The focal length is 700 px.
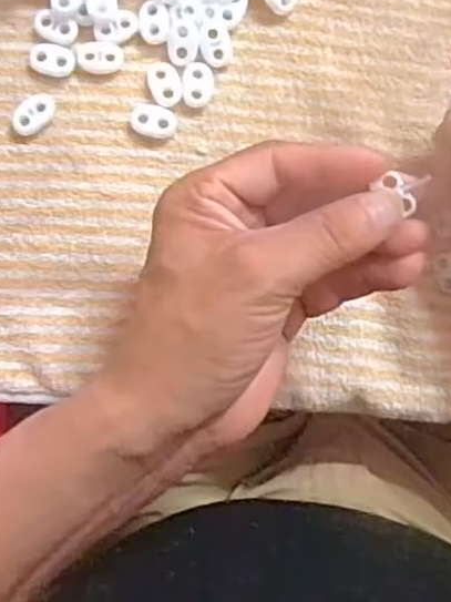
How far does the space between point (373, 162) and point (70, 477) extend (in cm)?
16.1

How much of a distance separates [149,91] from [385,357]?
0.563 ft

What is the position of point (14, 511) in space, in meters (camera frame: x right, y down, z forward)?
(-0.079, 0.078, 0.272)

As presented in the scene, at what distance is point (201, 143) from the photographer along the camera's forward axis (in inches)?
13.44

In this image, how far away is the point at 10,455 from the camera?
273mm

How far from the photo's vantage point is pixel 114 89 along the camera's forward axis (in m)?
0.34

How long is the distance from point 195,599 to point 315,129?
0.815 ft

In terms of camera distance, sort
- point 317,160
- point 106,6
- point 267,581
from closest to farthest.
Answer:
point 317,160, point 106,6, point 267,581

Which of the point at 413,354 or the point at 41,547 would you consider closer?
the point at 41,547

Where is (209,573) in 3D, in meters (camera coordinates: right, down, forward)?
(-0.010, 0.140, 0.396)

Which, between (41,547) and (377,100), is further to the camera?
(377,100)

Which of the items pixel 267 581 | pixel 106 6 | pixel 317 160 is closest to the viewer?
pixel 317 160

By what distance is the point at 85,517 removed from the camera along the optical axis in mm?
275

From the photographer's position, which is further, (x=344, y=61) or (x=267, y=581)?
(x=267, y=581)

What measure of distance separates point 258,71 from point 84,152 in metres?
0.10

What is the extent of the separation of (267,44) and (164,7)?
0.06m

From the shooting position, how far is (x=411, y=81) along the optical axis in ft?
1.16

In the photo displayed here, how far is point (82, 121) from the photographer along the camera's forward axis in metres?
0.34

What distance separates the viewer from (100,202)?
1.111 feet

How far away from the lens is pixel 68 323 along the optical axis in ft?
1.11

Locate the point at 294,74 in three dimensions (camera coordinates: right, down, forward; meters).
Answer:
(0.035, -0.113, 0.345)

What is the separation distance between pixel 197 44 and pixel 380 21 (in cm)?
9.6

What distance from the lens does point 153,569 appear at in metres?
0.39
